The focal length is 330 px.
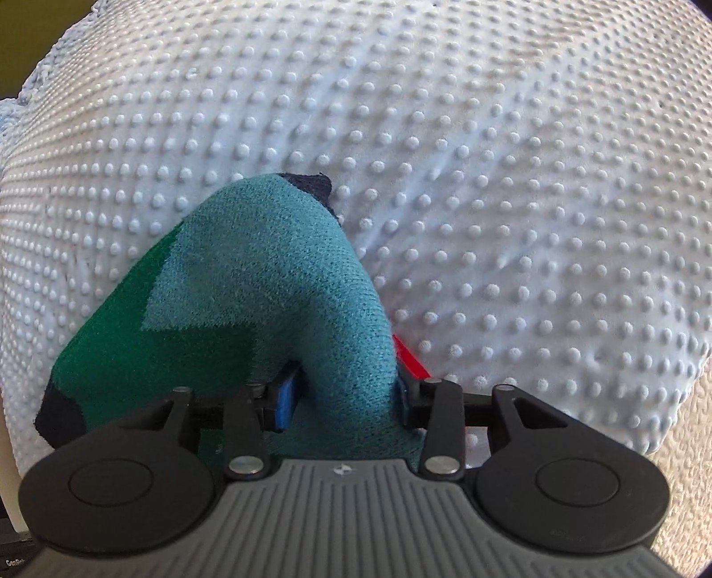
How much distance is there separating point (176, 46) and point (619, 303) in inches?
16.04

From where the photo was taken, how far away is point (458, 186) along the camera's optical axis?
7.93 inches

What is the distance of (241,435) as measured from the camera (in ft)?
0.220

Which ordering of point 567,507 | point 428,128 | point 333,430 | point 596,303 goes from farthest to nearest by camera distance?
point 428,128 → point 596,303 → point 333,430 → point 567,507

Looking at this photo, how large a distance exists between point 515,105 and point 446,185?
95 millimetres

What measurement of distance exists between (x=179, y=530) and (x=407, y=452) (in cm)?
8.6

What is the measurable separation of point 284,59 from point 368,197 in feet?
0.437

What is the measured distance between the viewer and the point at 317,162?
20.4cm

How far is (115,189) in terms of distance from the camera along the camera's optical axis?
8.19 inches

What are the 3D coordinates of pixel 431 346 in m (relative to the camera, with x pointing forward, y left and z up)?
(0.194, -0.052, -0.033)

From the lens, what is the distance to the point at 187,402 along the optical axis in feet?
0.256

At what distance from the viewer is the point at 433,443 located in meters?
0.065

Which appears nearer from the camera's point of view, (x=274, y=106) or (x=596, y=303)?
(x=596, y=303)

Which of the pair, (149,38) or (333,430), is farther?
(149,38)

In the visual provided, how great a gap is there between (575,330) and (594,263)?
0.161ft

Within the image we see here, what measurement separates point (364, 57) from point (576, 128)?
0.172m

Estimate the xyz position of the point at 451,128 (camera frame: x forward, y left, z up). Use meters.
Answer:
(0.201, -0.073, 0.113)

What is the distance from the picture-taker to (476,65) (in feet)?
0.646

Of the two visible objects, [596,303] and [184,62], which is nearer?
[596,303]

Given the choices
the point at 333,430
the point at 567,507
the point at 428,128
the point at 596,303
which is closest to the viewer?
the point at 567,507

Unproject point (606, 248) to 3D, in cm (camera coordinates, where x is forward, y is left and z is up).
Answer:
(17.6, -18.1, 3.0)

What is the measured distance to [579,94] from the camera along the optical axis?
7.49 inches

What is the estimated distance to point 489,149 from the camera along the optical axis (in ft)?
0.655
